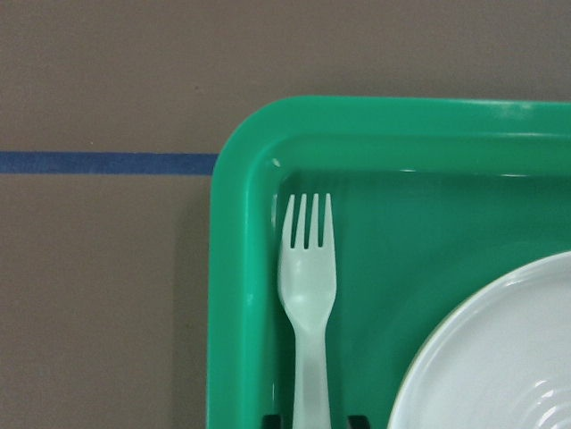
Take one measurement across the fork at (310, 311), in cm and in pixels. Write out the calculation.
True size: about 1.9 cm
Endpoints: (285, 311), (331, 311)
Size in pixels = 331 - 285 = 46 px
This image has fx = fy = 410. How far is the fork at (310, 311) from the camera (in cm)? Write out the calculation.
Depth = focal length * true size / size in pixels = 410 * 1.9 / 46 = 16.9 cm
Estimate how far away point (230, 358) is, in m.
0.157
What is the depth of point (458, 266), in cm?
18.6
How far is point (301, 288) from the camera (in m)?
0.170
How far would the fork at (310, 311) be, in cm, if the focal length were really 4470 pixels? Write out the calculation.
Depth = focal length * true size / size in pixels = 4470 * 1.9 / 46 = 184.6 cm
